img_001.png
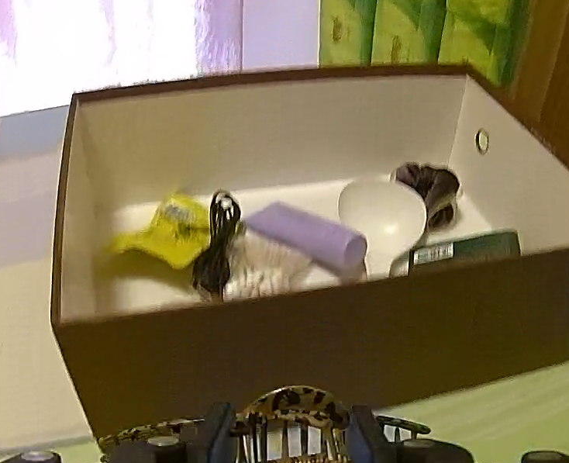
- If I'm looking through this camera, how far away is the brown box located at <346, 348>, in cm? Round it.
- Approximately 29 centimetres.
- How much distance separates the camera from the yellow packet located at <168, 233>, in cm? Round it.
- Approximately 43 centimetres.
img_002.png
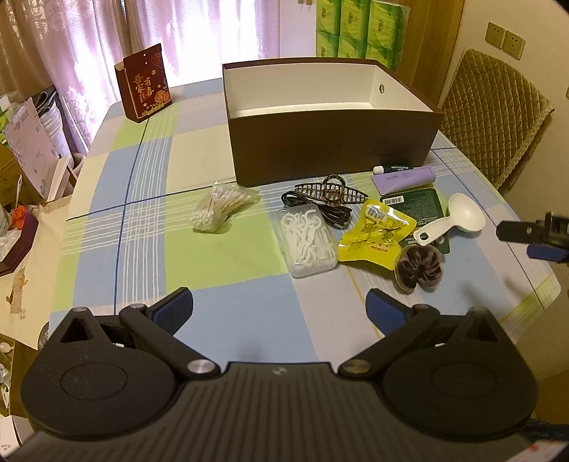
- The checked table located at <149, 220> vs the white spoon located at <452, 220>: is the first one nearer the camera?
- No.
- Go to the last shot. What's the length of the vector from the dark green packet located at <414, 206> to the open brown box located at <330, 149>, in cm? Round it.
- Approximately 15 centimetres.
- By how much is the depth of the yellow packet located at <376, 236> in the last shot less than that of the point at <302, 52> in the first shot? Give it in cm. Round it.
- 87 centimetres.
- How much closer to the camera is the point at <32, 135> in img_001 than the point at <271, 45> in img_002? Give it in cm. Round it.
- 71 centimetres.
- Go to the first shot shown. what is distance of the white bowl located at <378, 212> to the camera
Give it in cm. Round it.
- Approximately 46 centimetres.
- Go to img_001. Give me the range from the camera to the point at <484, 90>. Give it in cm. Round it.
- Approximately 47 centimetres.
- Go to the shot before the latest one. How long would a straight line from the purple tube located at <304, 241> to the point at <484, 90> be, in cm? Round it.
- Approximately 21 centimetres.
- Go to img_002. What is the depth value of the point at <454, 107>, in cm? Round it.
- Approximately 80 centimetres.
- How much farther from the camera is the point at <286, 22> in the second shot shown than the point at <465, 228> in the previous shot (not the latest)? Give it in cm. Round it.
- 60 centimetres.
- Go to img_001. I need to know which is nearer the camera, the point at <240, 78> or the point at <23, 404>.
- The point at <23, 404>.
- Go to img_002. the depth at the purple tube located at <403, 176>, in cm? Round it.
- Approximately 39 centimetres.
